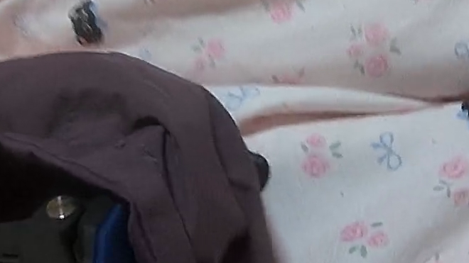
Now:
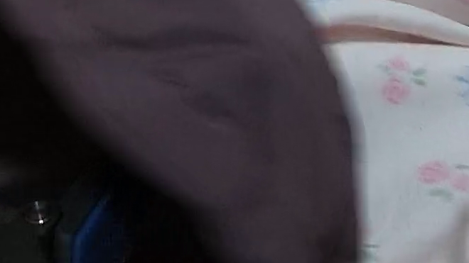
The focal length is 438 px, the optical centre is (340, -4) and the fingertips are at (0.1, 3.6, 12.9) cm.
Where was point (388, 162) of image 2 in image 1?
[312, 228]
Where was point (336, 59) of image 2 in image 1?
[262, 145]
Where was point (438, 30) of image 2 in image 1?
[352, 103]
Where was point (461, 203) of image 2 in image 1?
[382, 256]
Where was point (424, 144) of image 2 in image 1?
[344, 208]
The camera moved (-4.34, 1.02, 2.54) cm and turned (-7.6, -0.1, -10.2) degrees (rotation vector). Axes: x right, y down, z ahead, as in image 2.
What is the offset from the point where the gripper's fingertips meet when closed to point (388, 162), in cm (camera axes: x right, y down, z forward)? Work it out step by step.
Match in image 1: (312, 228)
Lens distortion: too large to triangulate
Depth by eye ≈ 14.9 cm
Right of the camera ≈ 1.7 cm
Down from the camera ≈ 6.0 cm
Offset = (right, down, depth) - fingertips = (1.7, 6.0, 14.9) - (0.1, 3.6, 12.9) = (1.6, 2.4, 2.0) cm
Would the fingertips close on that exact spot? no
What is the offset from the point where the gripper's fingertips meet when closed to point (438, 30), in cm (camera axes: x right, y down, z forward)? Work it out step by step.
Match in image 1: (352, 103)
Lens distortion: small
Without the rotation = (352, 103) rotated by (7.6, 0.1, 10.2) degrees = (339, 44)
Shift in x = 339 - 438 = -99 px
Pixels from centre = 339 - 340 = -1 px
Depth = (focal length · move right - pixels from centre · move ahead) / shift = (438 · (-4.34) - (-1) · 2.54) / (-99) = (-1900.92 - (-2.54)) / (-99) = -1898.38 / (-99) = 19.2 cm
Right of the camera = (x - centre x) · depth / focal length = (438 - 340) · 19.2 / 438 = 4.3 cm
Down from the camera = (y - centre y) · depth / focal length = (30 - (-4)) · 19.2 / 438 = 1.5 cm
Offset = (right, down, depth) - fingertips = (4.3, 1.5, 19.2) - (0.1, 3.6, 12.9) = (4.2, -2.1, 6.3) cm
Would the fingertips close on that exact spot? no
